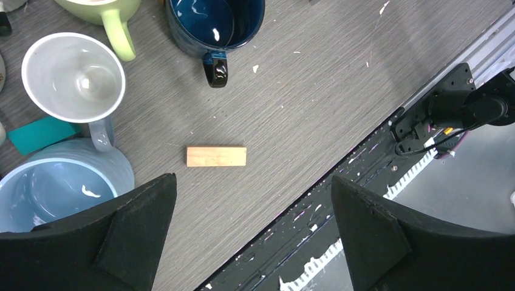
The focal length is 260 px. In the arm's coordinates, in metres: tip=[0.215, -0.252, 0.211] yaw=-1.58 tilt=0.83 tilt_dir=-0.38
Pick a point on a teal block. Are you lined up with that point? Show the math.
Teal block: pixel (39, 135)
Going straight down, the gripper lands at: (200, 145)
Gap right in the image ≈ -0.156 m
Gap up in the image ≈ 0.018 m
Image right, in the arm's axes = (cos(yaw), sin(yaw)) = (cos(-1.58), sin(-1.58)) = (-0.009, -1.000)
Image up, in the arm's axes = (-sin(yaw), cos(yaw)) = (1.000, -0.009)
Move = gap right * image right + gap up * image up = -0.156 * (-0.009, -1.000) + 0.018 * (1.000, -0.009) = (0.019, 0.156) m
New position = tip + move = (0.215, -0.252) + (0.019, 0.156) = (0.234, -0.096) m
Distance to move = sqrt(0.019^2 + 0.156^2) = 0.157 m
Lined up (within 0.02 m)? 0.157 >= 0.02, so no
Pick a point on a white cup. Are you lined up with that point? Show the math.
White cup: pixel (73, 75)
Going straight down, the gripper lands at: (200, 145)
Gap right in the image ≈ -0.126 m
Gap up in the image ≈ 0.076 m
Image right, in the arm's axes = (cos(yaw), sin(yaw)) = (cos(-1.58), sin(-1.58)) = (-0.009, -1.000)
Image up, in the arm's axes = (-sin(yaw), cos(yaw)) = (1.000, -0.009)
Move = gap right * image right + gap up * image up = -0.126 * (-0.009, -1.000) + 0.076 * (1.000, -0.009) = (0.077, 0.125) m
New position = tip + move = (0.215, -0.252) + (0.077, 0.125) = (0.292, -0.127) m
Distance to move = sqrt(0.077^2 + 0.125^2) = 0.147 m
Lined up (within 0.02 m)? 0.147 >= 0.02, so no
